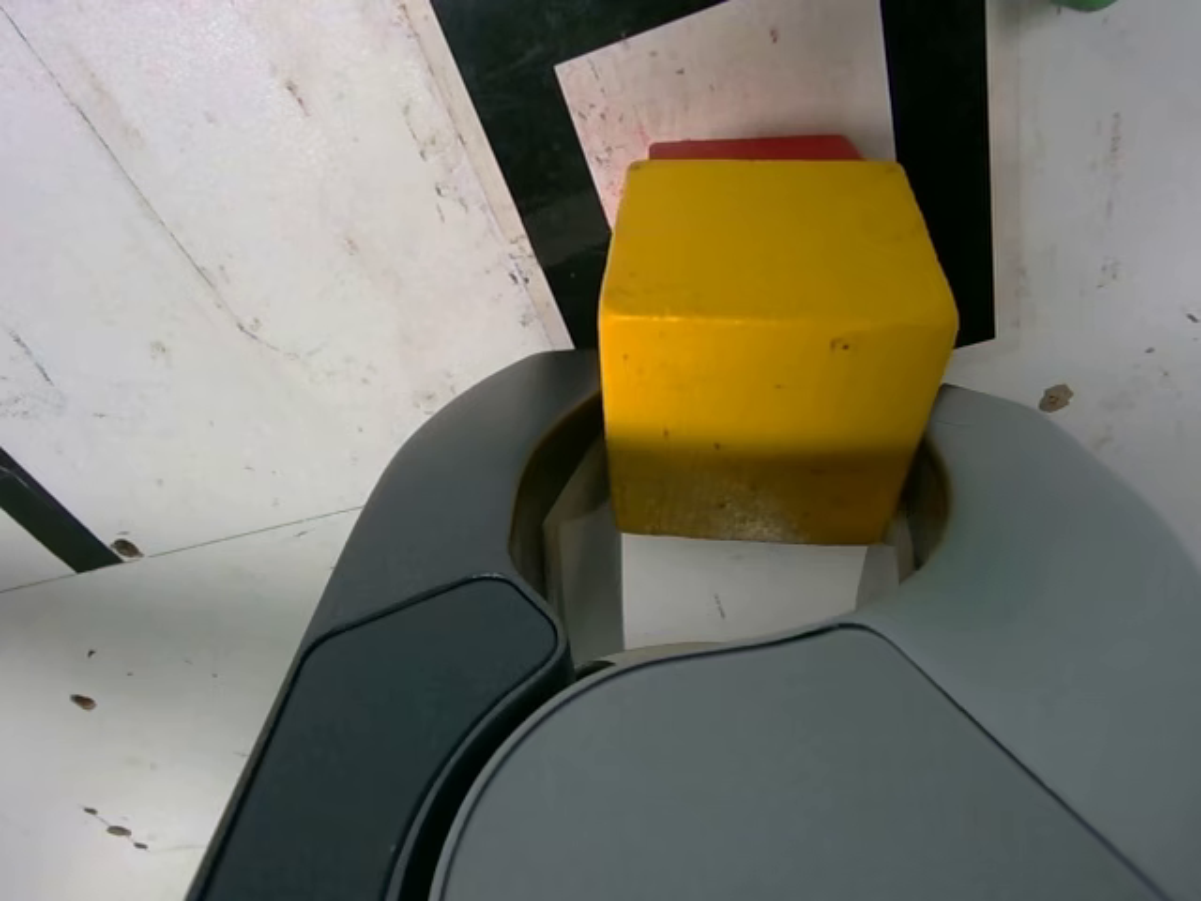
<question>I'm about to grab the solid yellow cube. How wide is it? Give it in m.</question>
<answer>0.039</answer>
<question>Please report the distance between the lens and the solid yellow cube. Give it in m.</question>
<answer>0.083</answer>
